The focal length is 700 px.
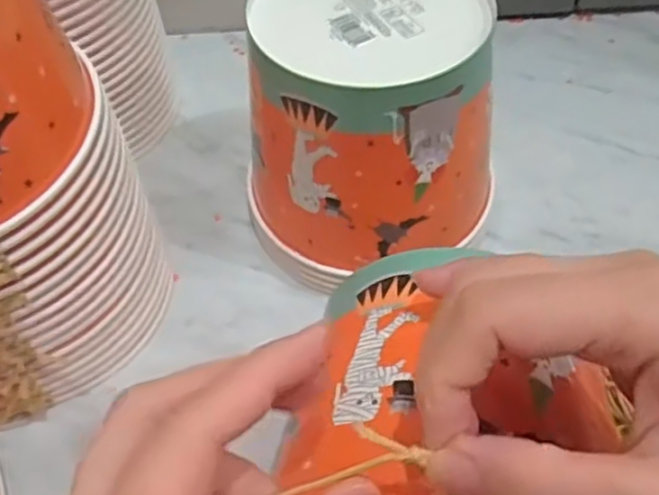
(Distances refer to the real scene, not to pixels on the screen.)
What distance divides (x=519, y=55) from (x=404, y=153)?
0.28m

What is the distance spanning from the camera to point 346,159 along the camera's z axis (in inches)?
14.12

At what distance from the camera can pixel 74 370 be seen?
0.40 meters

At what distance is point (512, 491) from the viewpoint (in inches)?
6.71

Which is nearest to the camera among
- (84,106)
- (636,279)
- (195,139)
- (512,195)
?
(636,279)

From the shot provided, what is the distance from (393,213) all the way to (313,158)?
5.6 cm

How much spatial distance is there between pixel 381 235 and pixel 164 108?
22.2 cm

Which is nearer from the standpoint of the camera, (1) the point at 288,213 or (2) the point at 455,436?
(2) the point at 455,436

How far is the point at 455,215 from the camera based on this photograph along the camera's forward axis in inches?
16.10

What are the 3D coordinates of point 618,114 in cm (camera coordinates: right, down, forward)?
(22.4, -10.3, 53.0)

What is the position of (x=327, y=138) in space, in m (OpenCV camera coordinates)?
(-0.001, -0.055, 0.353)

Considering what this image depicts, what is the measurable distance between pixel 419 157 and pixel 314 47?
78 millimetres

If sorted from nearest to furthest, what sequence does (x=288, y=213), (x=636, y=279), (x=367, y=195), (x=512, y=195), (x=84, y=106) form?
(x=636, y=279) < (x=84, y=106) < (x=367, y=195) < (x=288, y=213) < (x=512, y=195)

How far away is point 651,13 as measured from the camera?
23.54 inches

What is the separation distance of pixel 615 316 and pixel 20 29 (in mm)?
247

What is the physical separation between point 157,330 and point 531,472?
304 millimetres

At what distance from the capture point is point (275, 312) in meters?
0.44

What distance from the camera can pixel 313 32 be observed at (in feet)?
1.20

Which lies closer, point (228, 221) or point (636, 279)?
point (636, 279)

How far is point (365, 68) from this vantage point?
34.4 cm

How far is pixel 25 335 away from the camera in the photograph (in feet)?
1.16

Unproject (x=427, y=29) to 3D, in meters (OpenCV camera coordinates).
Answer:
(0.051, -0.115, 0.363)

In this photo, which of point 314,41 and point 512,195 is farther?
point 512,195
